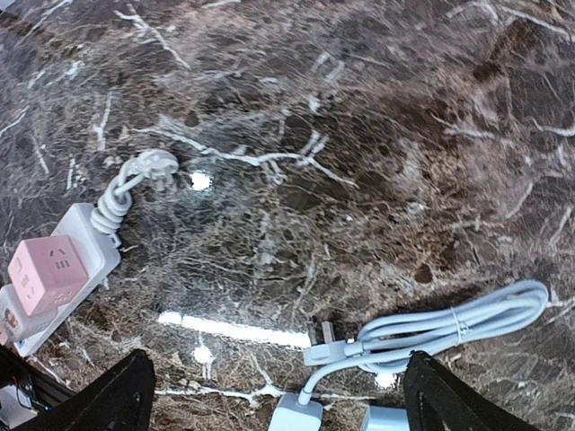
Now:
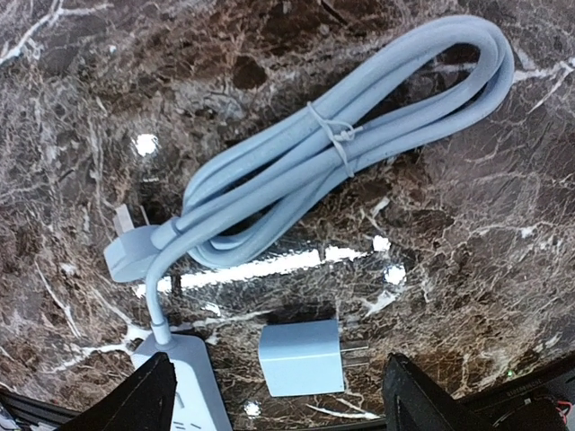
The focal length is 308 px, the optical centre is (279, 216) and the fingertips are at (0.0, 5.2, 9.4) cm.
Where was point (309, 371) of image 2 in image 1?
out of view
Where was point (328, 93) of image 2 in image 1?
[463, 308]
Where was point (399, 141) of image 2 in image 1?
[482, 334]
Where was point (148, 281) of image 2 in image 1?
[323, 369]
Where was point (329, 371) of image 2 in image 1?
out of view
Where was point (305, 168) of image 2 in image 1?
[442, 341]
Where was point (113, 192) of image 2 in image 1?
[311, 306]
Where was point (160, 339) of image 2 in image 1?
[302, 401]
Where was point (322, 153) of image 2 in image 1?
[451, 335]
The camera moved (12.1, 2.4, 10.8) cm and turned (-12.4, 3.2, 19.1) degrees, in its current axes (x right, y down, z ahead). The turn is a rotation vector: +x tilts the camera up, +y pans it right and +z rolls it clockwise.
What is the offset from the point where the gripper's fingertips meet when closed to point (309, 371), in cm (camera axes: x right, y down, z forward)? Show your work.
In image 1: out of view, so can't triangulate
Estimated depth ≈ 14.5 cm
Right of the camera ≈ 1.5 cm
Down from the camera ≈ 8.0 cm
From the fingertips = (right, down, depth) - fingertips = (1.5, 8.0, 14.5) - (0.0, 5.2, 9.4) = (1.5, 2.8, 5.1) cm
Between the fingers? no
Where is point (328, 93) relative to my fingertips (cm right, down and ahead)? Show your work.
In image 1: (463, 308)
Lens distortion: too large to triangulate
Estimated depth ≈ 10.6 cm
Right of the camera ≈ 1.8 cm
Down from the camera ≈ -4.5 cm
From the fingertips = (right, down, depth) - fingertips = (1.8, -4.5, 10.6) - (0.0, 5.2, 9.4) = (1.8, -9.7, 1.2) cm
Between the fingers? no
